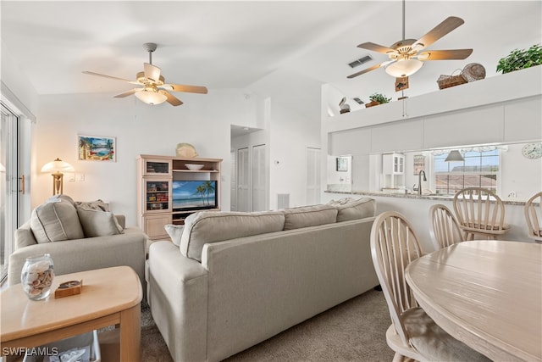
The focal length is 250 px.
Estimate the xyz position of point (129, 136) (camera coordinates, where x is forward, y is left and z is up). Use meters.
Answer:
(4.52, 2.52, 0.79)

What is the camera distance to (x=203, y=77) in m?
4.38

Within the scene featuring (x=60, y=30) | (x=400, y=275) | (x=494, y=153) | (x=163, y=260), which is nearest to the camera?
(x=400, y=275)

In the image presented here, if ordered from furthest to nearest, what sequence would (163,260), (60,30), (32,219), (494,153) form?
(494,153)
(60,30)
(32,219)
(163,260)

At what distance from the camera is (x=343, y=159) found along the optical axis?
630 cm

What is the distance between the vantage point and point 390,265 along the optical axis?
1.17m

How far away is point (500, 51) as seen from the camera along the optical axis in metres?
3.57

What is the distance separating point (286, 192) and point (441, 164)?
4058 millimetres

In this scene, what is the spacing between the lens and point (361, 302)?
2277mm

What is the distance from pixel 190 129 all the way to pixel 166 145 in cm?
62

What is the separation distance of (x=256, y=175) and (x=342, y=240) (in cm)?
466

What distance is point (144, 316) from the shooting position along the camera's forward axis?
2004 mm

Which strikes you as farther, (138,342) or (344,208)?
(344,208)

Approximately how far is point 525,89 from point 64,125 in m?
6.07

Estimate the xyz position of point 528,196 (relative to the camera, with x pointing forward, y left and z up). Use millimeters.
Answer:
(5047, -5148, -304)

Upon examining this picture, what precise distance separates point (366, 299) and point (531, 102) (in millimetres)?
2757

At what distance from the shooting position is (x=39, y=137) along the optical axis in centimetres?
377

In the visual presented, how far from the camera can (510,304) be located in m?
0.79

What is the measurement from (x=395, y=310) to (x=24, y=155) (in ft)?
15.0

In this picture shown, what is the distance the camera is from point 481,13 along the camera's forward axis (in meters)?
2.81

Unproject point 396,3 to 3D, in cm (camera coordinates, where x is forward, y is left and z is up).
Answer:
(273, -136, 191)

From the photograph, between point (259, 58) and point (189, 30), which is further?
point (259, 58)

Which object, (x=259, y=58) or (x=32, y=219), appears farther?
(x=259, y=58)
